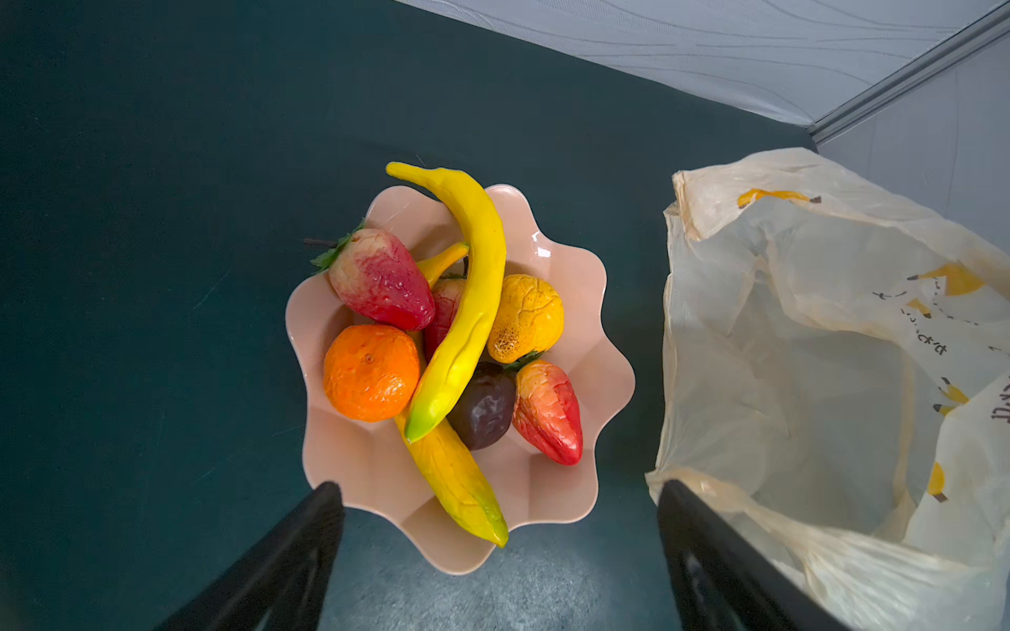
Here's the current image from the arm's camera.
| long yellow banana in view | YES. |
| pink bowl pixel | <545, 492> |
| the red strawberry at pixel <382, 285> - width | 4.7 cm. |
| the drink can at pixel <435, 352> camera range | Not in frame. |
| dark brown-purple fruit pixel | <487, 403> |
